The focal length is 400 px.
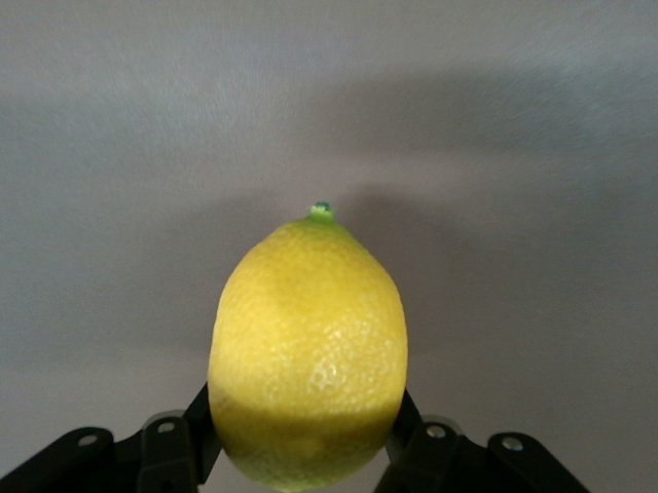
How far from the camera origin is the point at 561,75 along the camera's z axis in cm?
17.1

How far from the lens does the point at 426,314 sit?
212 mm

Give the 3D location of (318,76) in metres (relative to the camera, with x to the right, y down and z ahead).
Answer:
(-0.006, -0.077, 0.174)

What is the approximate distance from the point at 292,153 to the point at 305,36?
0.163ft

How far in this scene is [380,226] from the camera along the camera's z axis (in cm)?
19.7

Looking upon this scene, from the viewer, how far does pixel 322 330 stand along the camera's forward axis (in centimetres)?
10.3

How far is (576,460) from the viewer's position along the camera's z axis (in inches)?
9.59

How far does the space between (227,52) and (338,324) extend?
134 mm

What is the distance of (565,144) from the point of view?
180mm

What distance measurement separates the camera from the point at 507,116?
6.98 inches

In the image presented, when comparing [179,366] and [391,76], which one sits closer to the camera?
[391,76]

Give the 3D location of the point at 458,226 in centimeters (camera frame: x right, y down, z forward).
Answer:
(6.2, -1.2, 19.5)

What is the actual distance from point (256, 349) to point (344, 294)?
2.8cm

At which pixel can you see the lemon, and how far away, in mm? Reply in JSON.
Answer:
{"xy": [308, 349], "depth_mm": 102}

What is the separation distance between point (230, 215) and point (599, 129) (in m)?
0.18

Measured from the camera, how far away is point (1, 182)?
195 mm

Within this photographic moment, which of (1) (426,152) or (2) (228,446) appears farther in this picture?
(1) (426,152)
